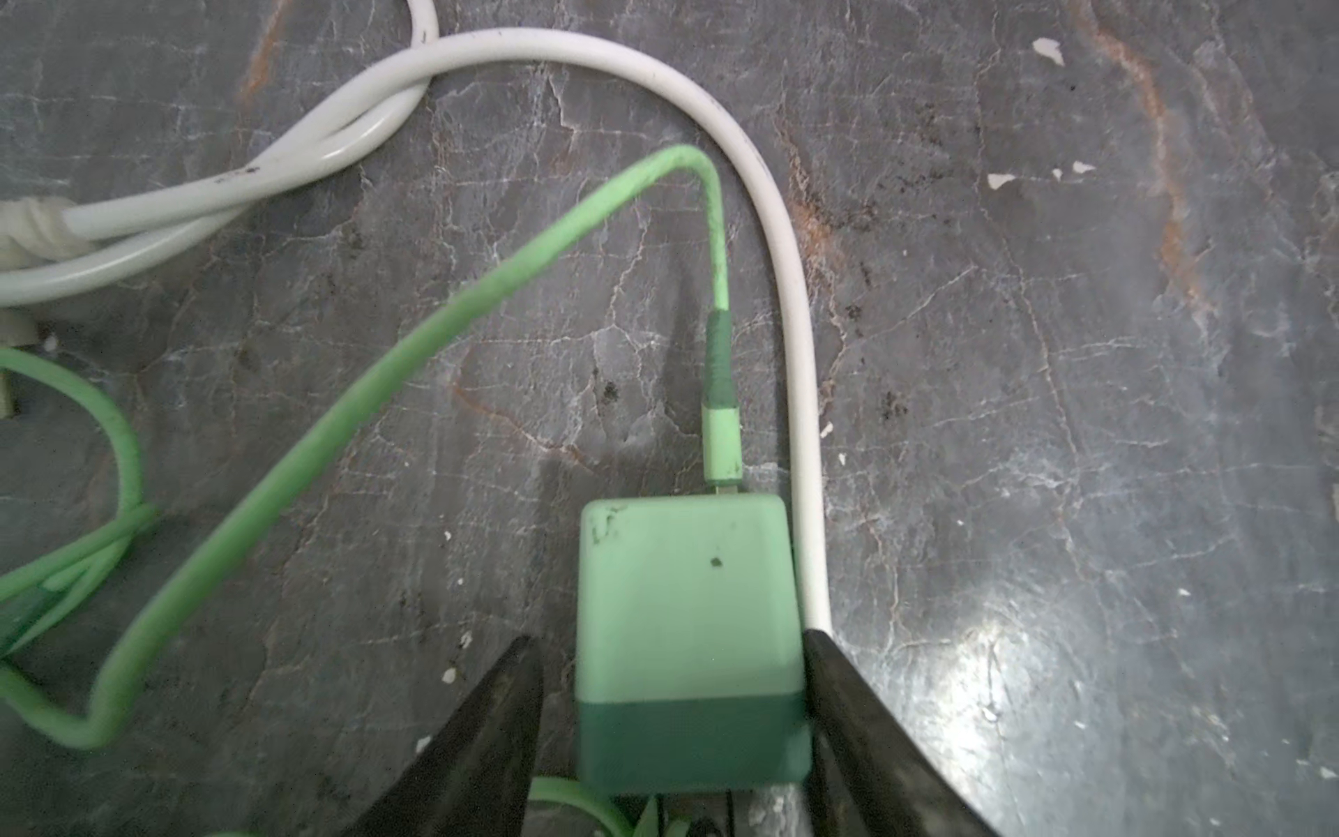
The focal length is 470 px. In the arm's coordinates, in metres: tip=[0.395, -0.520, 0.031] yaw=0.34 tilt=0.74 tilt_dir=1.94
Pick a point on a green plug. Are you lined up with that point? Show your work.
Green plug: at (689, 579)
Where the gripper would land if lowered straight down: (665, 667)
Gap right in the image ~ 0.005 m
Gap up in the image ~ 0.016 m
Image right, in the arm's axes = (cos(yaw), sin(yaw)) = (cos(0.34), sin(0.34)) = (0.943, 0.333)
Image up, in the arm's axes = (-sin(yaw), cos(yaw)) = (-0.333, 0.943)
Move = gap right * image right + gap up * image up = 0.005 * (0.943, 0.333) + 0.016 * (-0.333, 0.943) = (-0.001, 0.017) m
New position = tip + move = (0.395, -0.520) + (-0.001, 0.017) = (0.394, -0.503) m
Distance to move = sqrt((-0.001)**2 + 0.017**2) = 0.017 m
Lined up (within 0.02 m)? 0.017 < 0.02, so yes
